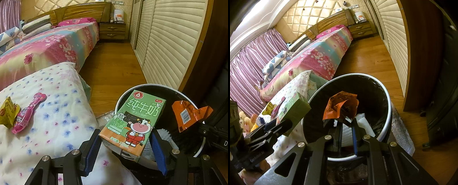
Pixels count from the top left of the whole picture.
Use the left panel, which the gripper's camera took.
the bed at pixel column 45, row 48 z-depth: 52.6 cm
which farther the white trash bin at pixel column 152, row 85 vs the flowered tablecloth at pixel column 54, row 116: the white trash bin
estimated depth of the spot at pixel column 154, row 19: 89.5 cm
how much farther the spot at pixel column 71, row 121 is than the spot at pixel column 121, row 117: 5.3 cm
distance from camera to the green milk carton at pixel column 133, row 125: 10.6 cm
depth to the slatted wardrobe at pixel column 168, row 36: 64.8 cm
